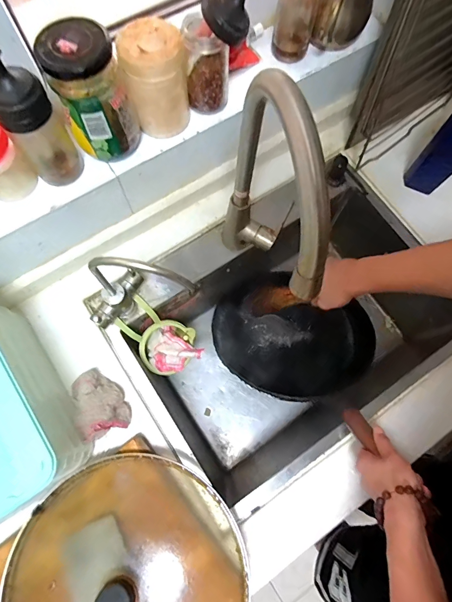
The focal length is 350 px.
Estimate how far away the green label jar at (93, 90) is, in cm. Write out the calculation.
Edge pixels: (59, 20), (125, 158)
Real size ~ 19.9 cm
Size in pixels = sqrt((125 - 59)**2 + (158 - 20)**2) = 153 px
Distance = focal length * real size / size in pixels = 350 * 19.9 / 153 = 45.5 cm
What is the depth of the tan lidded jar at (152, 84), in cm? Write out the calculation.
Edge pixels: (144, 17), (168, 138)
Real size ~ 17.1 cm
Size in pixels = sqrt((168 - 144)**2 + (138 - 17)**2) = 123 px
Distance = focal length * real size / size in pixels = 350 * 17.1 / 123 = 48.7 cm
